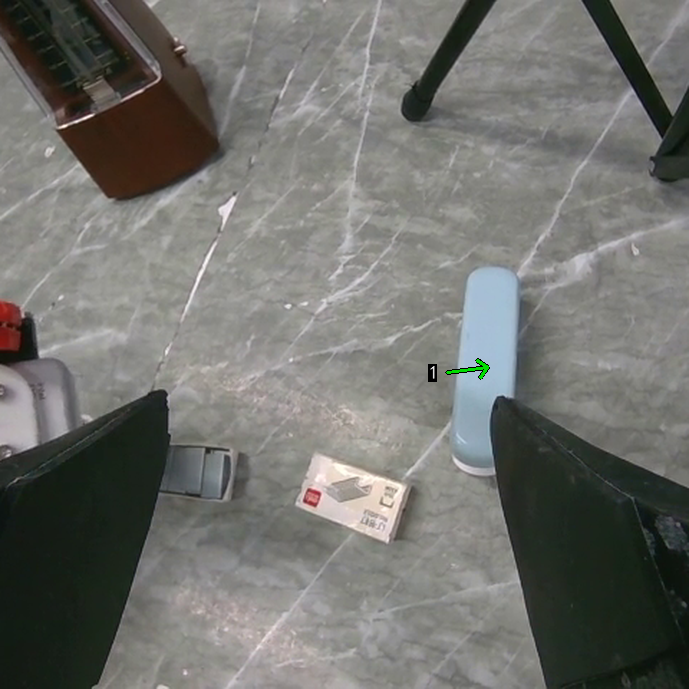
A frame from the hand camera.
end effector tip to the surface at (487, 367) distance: 14 centimeters
